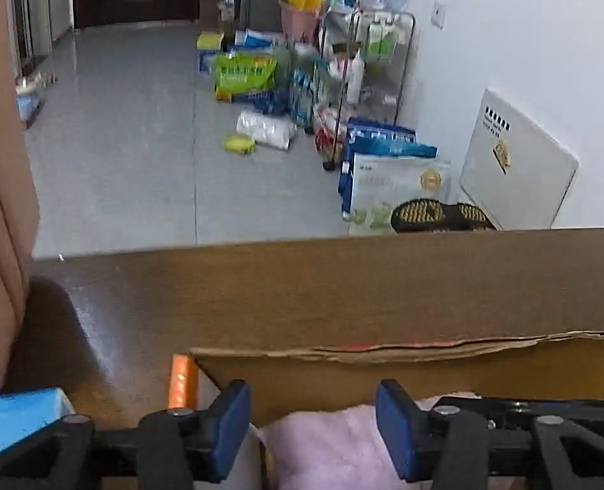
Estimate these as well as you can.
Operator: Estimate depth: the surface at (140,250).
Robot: 1.0 feet.
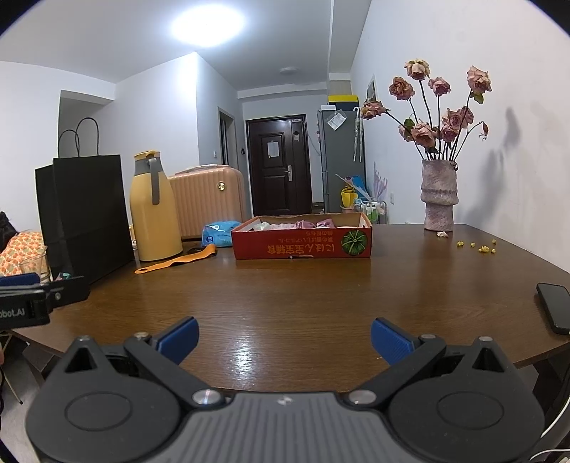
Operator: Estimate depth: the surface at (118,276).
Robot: 1.9 feet.
